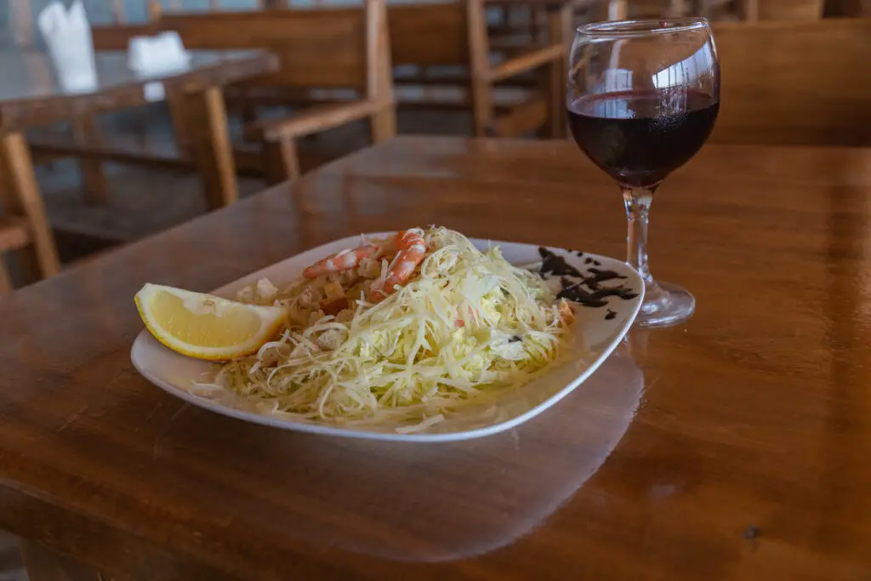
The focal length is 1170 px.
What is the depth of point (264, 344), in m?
0.608
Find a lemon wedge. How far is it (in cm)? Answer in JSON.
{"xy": [207, 322], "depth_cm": 63.2}
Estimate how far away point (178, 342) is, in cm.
62.2
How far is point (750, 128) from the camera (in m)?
1.174
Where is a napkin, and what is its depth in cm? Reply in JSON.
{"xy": [156, 53], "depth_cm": 171.2}
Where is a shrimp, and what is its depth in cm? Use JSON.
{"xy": [401, 262], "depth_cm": 62.7}
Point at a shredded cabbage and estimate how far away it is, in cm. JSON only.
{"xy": [402, 340], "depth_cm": 60.2}
